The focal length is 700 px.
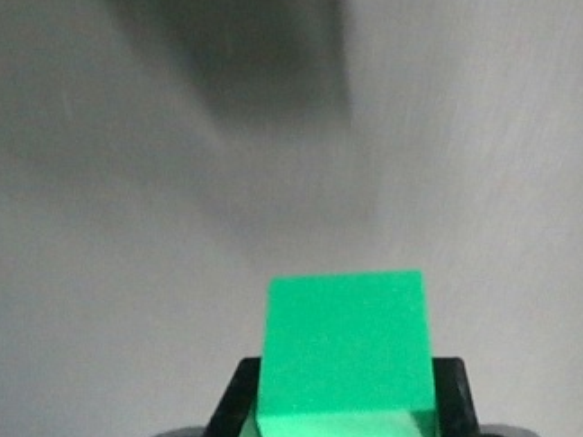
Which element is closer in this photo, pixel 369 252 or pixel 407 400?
pixel 407 400

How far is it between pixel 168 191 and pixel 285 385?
9.1 cm

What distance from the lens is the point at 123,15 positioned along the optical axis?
0.165 m

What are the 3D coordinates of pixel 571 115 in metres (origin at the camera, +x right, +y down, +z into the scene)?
(0.078, -0.028, 0.184)

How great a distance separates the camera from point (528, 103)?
0.181m

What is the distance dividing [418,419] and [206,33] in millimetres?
100

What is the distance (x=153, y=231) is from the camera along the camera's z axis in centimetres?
22.4

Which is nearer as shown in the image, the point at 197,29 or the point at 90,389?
the point at 197,29

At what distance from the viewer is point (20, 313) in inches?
10.15

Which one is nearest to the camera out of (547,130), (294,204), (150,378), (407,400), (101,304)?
(407,400)

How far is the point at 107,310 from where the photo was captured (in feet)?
0.841

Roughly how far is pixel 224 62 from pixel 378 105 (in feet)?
0.136

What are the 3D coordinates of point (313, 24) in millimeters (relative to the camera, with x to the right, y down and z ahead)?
(5, -47, 165)

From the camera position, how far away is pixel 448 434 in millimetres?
126

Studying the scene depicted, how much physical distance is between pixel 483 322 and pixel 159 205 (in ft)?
0.426

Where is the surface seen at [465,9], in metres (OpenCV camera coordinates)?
(0.041, -0.050, 0.160)

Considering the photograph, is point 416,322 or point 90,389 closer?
point 416,322

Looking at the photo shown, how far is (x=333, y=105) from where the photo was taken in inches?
7.23

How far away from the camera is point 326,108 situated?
185 millimetres

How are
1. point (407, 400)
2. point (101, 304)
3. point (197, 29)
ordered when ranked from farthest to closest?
point (101, 304), point (197, 29), point (407, 400)

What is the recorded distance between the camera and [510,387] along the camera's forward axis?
305 mm

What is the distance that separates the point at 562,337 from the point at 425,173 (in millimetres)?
116

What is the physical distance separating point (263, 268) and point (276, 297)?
86 millimetres
